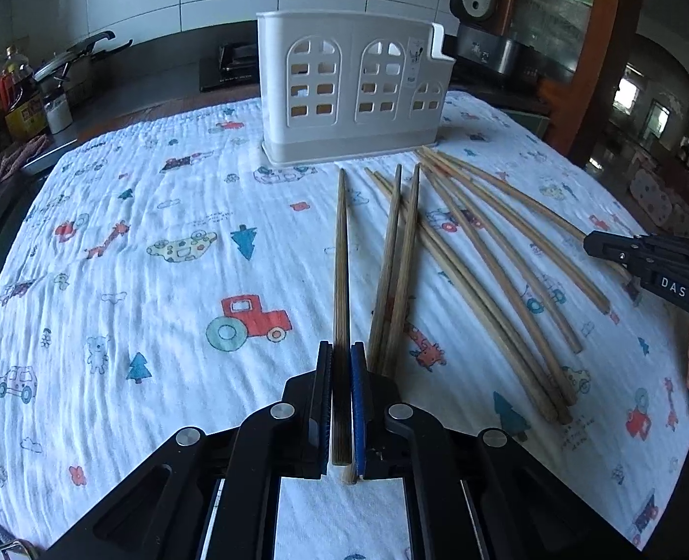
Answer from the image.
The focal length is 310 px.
which is nearer, the white utensil holder at (351, 88) or the white cloth at (141, 261)
(1) the white cloth
(2) the white utensil holder
(1) the white cloth
Is the point at (373, 243) nearer to the camera than the point at (360, 101), or the other way round?
(1) the point at (373, 243)
(2) the point at (360, 101)
(1) the point at (373, 243)
Compared with the point at (479, 166), is the point at (317, 269) farther from the camera?
(1) Yes
(2) No
(2) No
Distance from camera: which is greater, the point at (222, 167) or the point at (307, 324)?
(1) the point at (222, 167)
(2) the point at (307, 324)
(1) the point at (222, 167)
distance from camera to the point at (398, 377)?
(1) 0.148 m
(2) 0.099 m
(1) 0.148 m
In the actual world, the white cloth at (141, 261) is how far from the point at (222, 167)?
(1) 0.064 m
(2) 0.126 m
(3) 0.032 m
(2) 0.126 m
How far is it from the white utensil holder at (351, 88) over to the point at (398, 377)?
(1) 0.112 m
(2) 0.230 m
(2) 0.230 m
